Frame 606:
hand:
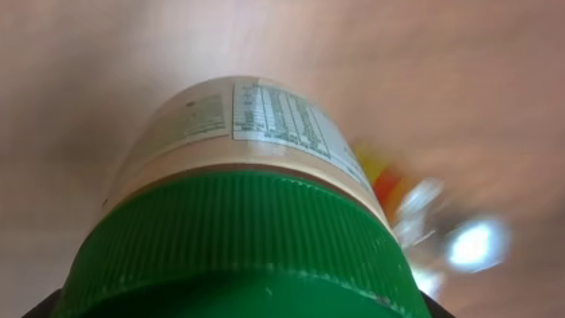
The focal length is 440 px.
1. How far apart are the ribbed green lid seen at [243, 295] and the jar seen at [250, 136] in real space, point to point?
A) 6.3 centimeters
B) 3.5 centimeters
B
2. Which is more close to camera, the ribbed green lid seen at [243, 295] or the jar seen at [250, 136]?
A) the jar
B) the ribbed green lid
B
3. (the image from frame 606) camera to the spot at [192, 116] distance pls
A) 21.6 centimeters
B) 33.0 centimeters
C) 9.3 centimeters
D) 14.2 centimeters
C
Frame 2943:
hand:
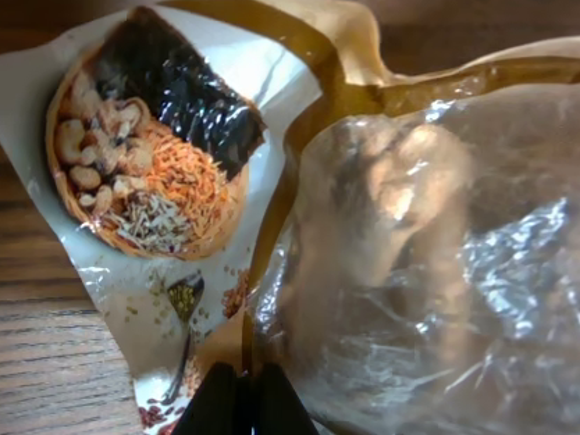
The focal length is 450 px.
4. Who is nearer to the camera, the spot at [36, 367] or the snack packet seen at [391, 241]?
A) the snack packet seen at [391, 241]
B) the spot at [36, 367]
B
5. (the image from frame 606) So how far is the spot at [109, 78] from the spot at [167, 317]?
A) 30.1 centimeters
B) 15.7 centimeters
A
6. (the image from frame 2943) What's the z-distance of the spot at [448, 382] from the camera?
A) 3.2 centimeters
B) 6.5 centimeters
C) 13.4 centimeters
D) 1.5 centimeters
C
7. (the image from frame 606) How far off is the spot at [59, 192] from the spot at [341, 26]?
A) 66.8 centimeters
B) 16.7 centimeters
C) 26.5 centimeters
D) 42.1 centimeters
C
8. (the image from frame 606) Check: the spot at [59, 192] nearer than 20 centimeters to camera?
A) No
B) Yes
A
